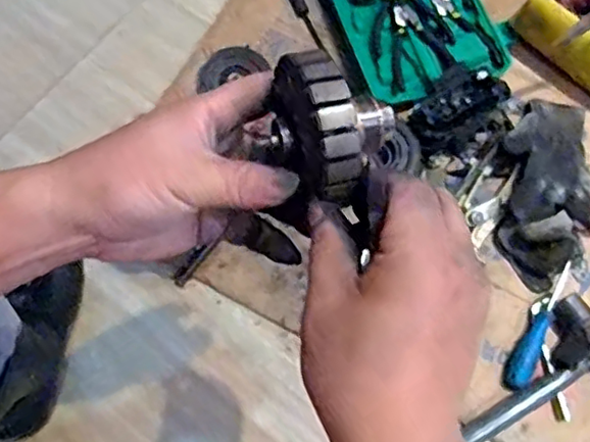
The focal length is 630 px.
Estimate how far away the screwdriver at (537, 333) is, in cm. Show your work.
Edges: (569, 262), (510, 391)
Real size parallel to the image plane ≈ 16.7 cm
Size in pixels = √((569 − 510)² + (391 − 262)²) = 142 px
Depth = focal length × real size / size in pixels = 630 × 16.7 / 142 = 74.1 cm
